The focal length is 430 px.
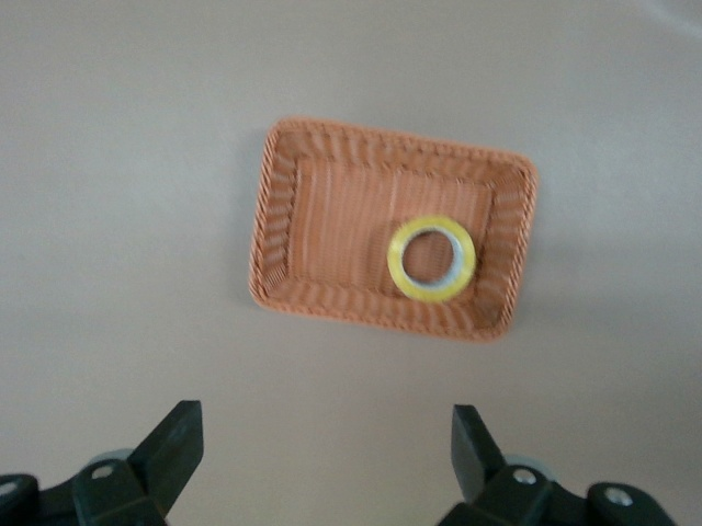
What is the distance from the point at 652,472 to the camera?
0.65 meters

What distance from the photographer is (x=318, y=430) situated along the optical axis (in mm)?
641

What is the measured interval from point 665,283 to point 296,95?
590mm

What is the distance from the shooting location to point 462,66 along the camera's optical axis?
0.57m

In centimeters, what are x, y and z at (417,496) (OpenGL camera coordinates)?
(9.8, -35.6, -65.5)

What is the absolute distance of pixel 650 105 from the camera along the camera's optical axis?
580 millimetres

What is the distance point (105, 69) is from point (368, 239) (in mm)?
425

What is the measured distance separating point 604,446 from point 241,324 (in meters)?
0.58

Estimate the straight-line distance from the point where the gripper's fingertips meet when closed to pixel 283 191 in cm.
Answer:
44.6

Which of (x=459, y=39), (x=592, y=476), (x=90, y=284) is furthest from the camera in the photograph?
(x=592, y=476)

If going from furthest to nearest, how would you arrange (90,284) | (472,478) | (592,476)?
(592,476) > (90,284) > (472,478)

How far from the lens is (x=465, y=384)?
633mm

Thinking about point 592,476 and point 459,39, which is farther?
point 592,476

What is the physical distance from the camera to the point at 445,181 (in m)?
0.59

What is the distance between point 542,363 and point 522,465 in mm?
579

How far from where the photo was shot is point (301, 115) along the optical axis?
0.58 metres

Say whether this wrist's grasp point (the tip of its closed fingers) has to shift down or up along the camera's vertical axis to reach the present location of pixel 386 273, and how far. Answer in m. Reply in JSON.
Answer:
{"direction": "up", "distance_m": 0.054}

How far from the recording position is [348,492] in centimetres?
65.4

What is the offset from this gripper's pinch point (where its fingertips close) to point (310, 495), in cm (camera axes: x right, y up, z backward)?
(-5.7, -29.2, -49.1)

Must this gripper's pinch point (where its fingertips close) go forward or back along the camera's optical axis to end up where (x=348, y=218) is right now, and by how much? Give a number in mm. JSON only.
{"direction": "forward", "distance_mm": 435}

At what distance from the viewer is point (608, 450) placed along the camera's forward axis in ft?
2.12

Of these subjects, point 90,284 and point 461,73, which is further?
point 90,284

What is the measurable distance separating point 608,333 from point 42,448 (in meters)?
0.87

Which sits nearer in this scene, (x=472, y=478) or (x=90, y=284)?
(x=472, y=478)

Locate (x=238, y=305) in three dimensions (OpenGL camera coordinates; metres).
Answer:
(-0.168, -0.054, -0.615)

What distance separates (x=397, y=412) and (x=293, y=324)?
0.672ft

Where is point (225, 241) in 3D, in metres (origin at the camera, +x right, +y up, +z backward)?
(-0.183, 0.037, -0.603)
